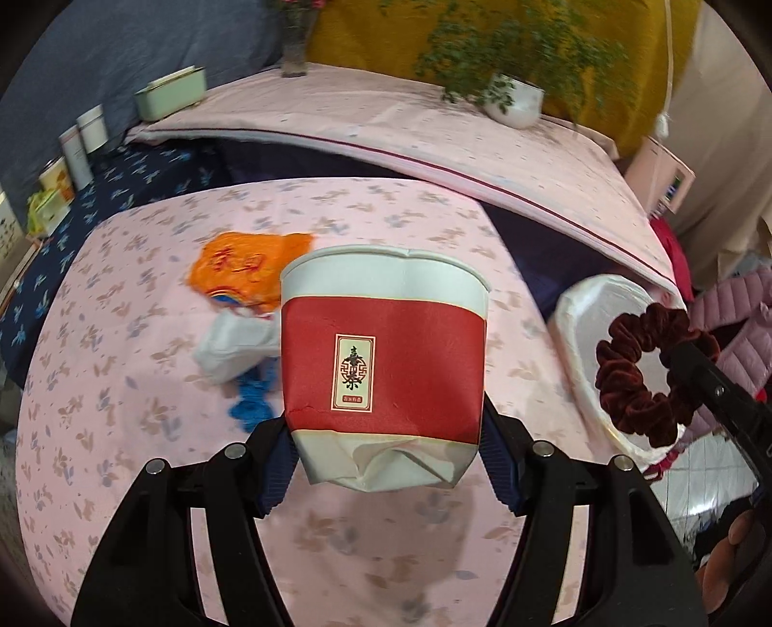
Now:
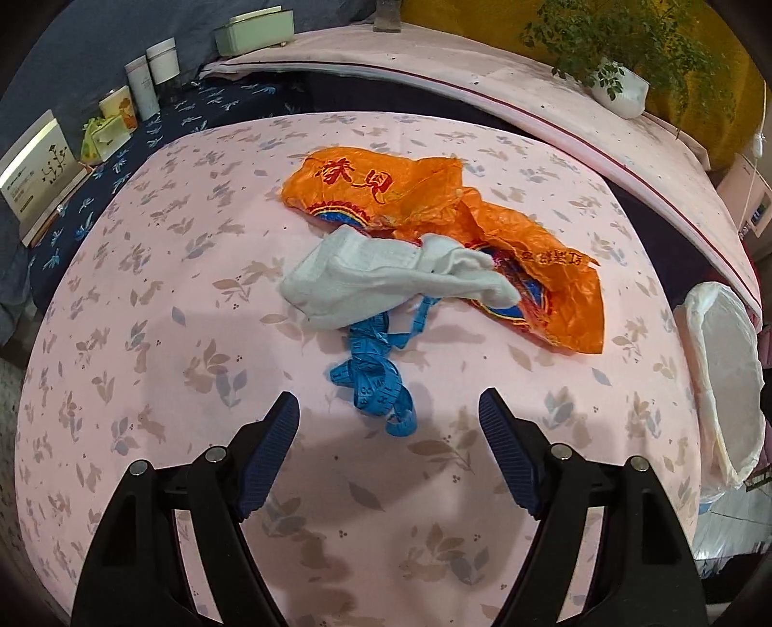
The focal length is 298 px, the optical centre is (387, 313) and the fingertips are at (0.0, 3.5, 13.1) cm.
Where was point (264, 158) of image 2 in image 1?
[176, 243]
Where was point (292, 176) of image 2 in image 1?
[194, 265]
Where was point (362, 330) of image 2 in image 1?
[243, 380]
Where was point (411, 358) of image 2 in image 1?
[279, 395]
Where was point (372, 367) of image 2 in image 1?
[251, 405]
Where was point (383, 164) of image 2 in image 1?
[258, 245]
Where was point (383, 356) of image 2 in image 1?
[259, 396]
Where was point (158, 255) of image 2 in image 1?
[109, 335]
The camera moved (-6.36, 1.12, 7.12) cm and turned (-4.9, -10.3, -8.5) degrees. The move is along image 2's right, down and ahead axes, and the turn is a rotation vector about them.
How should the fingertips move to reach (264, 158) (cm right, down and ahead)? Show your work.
Match in image 1: (176, 243)
Lens distortion: too large to triangulate
Depth ≈ 25.7 cm
Right of the camera ≈ -12.6 cm
Down from the camera ≈ -15.9 cm
From the fingertips = (right, down, depth) - fingertips = (-12.6, -15.9, 25.7) - (0.0, 3.5, 13.1) = (-12.6, -19.4, 12.6) cm
Would the fingertips close on that exact spot? no
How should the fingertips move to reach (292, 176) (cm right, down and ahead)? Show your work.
Match in image 1: (194, 265)
Lens distortion: significant, but it mostly cancels in the depth
Without the rotation = (194, 265) rotated by (4.9, 10.3, 8.5) degrees = (270, 222)
Shift in y = 222 - 176 = 46 px
Pixels from centre = 222 - 313 = -91 px
Depth = (focal length × move down - pixels from centre × move ahead) / shift = (298 × 1.12 - (-91) × 7.12) / 46 = (333.76 - (-647.92)) / 46 = 981.68 / 46 = 21.3 cm
Right of the camera ≈ -7.6 cm
Down from the camera ≈ -11.0 cm
From the fingertips = (right, down, depth) - fingertips = (-7.6, -11.0, 21.3) - (0.0, 3.5, 13.1) = (-7.6, -14.5, 8.2) cm
Would the fingertips close on that exact spot? no
